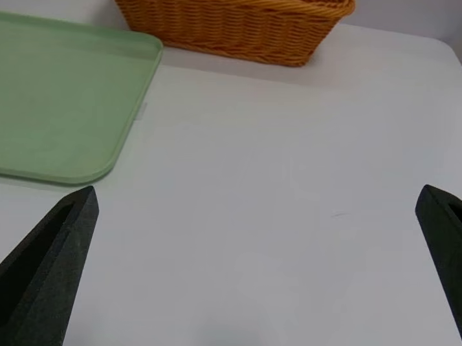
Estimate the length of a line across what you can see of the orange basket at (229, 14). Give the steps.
Actual span ≈ 24.4 cm
Opposite edges: (128, 24), (335, 24)
Span in the image = 335 - 128 = 207 px
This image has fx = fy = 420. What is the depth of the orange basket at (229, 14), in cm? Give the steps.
Distance from the camera = focal length · actual span / span in the image = 420 · 24.4 / 207 = 49.5 cm
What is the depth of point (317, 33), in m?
0.474
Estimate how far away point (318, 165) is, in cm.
39.9
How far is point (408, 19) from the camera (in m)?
0.622
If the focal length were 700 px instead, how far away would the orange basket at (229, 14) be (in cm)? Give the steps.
Distance from the camera = focal length · actual span / span in the image = 700 · 24.4 / 207 = 82.5 cm
